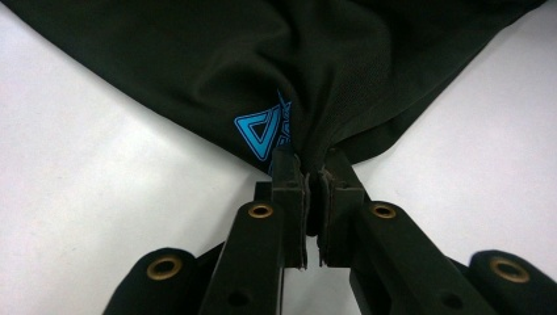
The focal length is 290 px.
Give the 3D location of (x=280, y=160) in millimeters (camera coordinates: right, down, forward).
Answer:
(1, 1, 93)

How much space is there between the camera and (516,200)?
0.378 ft

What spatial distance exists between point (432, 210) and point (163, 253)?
0.332 feet

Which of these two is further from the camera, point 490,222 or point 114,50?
point 114,50

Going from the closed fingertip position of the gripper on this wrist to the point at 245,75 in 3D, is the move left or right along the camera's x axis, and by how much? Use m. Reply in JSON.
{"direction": "left", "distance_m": 0.023}

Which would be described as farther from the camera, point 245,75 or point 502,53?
point 502,53

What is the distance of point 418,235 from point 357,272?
20 mm

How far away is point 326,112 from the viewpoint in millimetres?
106

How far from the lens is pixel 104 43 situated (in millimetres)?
137

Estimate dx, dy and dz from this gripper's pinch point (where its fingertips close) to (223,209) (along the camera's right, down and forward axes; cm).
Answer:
(-3.2, 1.3, 0.1)

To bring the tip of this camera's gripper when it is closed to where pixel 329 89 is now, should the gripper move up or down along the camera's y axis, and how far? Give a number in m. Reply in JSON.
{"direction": "up", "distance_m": 0.034}

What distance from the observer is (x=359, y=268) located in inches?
2.95

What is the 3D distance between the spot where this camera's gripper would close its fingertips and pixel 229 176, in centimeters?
3.1

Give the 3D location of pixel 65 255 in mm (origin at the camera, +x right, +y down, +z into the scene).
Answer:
(-83, 38, 109)

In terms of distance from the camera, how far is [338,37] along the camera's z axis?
131mm

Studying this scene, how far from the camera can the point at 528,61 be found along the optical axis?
14.0 cm

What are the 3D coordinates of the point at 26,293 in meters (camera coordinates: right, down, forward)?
(-0.093, 0.050, 0.105)

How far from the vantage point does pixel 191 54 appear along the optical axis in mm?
133

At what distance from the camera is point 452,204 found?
115mm

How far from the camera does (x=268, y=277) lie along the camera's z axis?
5.3cm

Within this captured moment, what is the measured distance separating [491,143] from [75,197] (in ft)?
0.590

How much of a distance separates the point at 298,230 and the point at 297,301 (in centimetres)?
3.9

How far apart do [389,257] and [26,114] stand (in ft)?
0.538

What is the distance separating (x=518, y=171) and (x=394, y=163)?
0.170 ft
